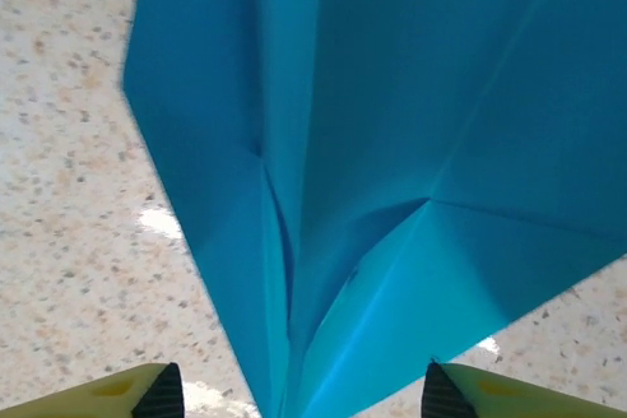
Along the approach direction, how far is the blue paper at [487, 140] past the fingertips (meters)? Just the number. 0.046
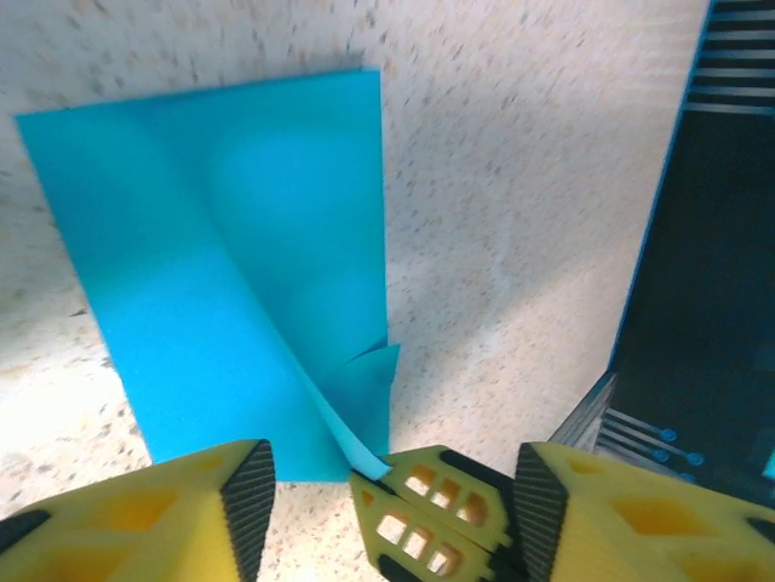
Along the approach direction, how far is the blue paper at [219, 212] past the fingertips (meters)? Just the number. 0.054
